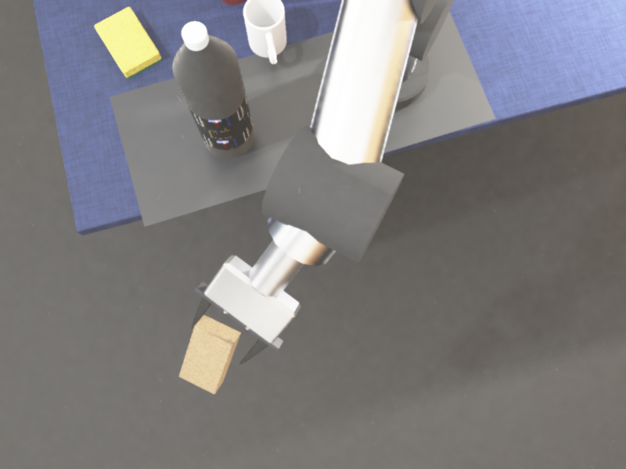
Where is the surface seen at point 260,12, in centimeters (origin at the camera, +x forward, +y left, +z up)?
(104.0, 9.0, 38.4)

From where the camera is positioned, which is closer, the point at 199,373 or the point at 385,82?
the point at 385,82

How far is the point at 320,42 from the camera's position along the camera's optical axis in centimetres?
107.3

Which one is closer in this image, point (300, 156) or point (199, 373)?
point (300, 156)

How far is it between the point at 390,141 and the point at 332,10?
273 millimetres

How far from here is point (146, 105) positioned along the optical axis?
1045mm

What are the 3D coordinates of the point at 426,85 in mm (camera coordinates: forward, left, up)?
(1044, -196, 258)

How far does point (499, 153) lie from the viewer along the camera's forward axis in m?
1.89

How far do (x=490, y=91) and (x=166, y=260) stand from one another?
43.98 inches

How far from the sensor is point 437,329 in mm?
1761

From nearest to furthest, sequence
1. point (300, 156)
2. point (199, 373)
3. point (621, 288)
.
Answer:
1. point (300, 156)
2. point (199, 373)
3. point (621, 288)

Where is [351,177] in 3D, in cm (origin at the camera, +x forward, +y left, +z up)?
(60.0, -3.9, 5.6)

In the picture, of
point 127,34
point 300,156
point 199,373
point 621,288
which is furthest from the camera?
point 621,288

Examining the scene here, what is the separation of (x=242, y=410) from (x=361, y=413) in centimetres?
33.7

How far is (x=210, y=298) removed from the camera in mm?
740

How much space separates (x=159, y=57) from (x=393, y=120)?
42.2 centimetres

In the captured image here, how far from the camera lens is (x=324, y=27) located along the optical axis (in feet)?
3.55

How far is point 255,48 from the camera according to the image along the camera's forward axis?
1051 mm

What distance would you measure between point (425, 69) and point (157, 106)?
46.4cm

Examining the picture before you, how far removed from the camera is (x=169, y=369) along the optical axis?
1.74m

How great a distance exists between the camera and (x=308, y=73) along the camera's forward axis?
105.9 cm

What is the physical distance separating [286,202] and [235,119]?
326 mm

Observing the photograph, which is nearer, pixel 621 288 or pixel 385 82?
pixel 385 82
